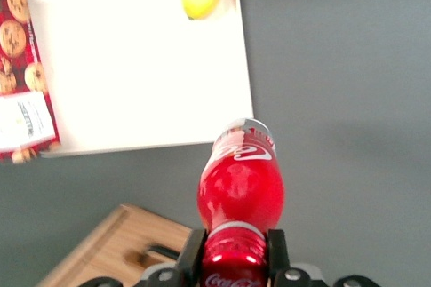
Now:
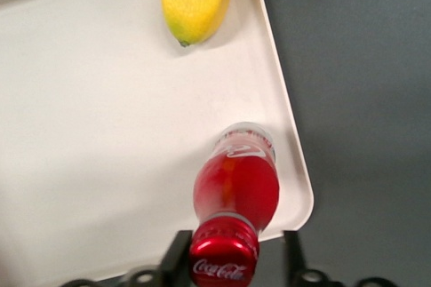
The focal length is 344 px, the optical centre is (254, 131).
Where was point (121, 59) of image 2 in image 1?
[153, 20]
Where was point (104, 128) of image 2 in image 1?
[137, 59]
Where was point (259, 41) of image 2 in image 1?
[234, 23]
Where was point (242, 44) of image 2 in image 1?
[224, 24]
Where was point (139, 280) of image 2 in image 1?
on the gripper
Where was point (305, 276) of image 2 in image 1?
on the gripper
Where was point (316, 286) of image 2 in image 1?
on the gripper
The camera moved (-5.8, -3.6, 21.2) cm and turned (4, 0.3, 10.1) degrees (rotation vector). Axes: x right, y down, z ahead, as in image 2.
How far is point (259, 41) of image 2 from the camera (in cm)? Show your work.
Match in image 1: (234, 23)
Lens distortion: small
With the camera's turn undone = (234, 23) rotated by (-4, -0.3, -10.1) degrees = (216, 54)
Shift in x = 216 - 259 = -43 px
Pixels from centre = 216 - 254 = -38 px
Depth = (focal length * move right - pixels from centre * move ahead) / shift = (344 * (-5.8) - (-38) * 21.2) / (-43) = (-1995.2 - (-805.6)) / (-43) = -1189.6 / (-43) = 27.7 cm
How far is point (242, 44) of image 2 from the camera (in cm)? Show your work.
Match in image 1: (224, 24)
Lens distortion: small
With the camera's turn undone = (224, 24) rotated by (-4, -0.3, -10.1) degrees = (207, 57)
Shift in x = 207 - 242 = -35 px
Pixels from centre = 207 - 254 = -47 px
Depth = (focal length * move right - pixels from centre * move ahead) / shift = (344 * (-5.8) - (-47) * 21.2) / (-35) = (-1995.2 - (-996.4)) / (-35) = -998.8 / (-35) = 28.5 cm
